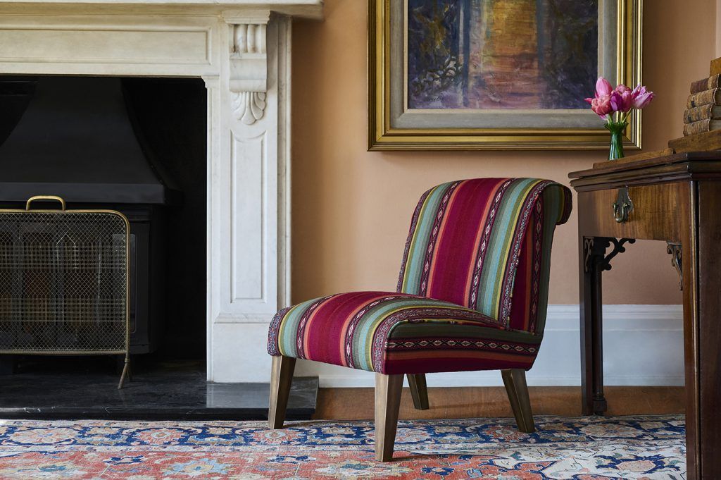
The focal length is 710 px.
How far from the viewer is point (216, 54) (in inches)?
117

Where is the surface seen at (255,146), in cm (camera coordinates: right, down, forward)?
(-44, -39, 295)

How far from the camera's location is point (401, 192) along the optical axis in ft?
10.1

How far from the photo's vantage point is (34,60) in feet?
9.61

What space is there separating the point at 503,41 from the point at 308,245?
1.21 meters

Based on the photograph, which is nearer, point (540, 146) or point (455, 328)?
point (455, 328)

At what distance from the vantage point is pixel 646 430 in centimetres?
228

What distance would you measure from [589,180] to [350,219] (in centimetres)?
108

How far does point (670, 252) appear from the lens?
177 cm

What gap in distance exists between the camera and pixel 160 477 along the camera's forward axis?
5.92 feet

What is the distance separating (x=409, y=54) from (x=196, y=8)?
89 centimetres

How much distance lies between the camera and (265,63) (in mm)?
2887

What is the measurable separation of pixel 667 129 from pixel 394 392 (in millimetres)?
1924

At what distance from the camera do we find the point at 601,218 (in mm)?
2309

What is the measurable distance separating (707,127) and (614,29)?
3.75ft

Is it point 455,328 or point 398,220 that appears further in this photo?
point 398,220

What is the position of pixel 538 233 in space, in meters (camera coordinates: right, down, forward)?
(0.54, -0.02, 2.16)

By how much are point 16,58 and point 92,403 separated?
1469 mm

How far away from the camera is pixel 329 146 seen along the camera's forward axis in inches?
120

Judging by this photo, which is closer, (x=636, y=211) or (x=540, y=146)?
(x=636, y=211)

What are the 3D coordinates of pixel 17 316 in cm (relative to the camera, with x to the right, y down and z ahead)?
(-138, 31, 285)
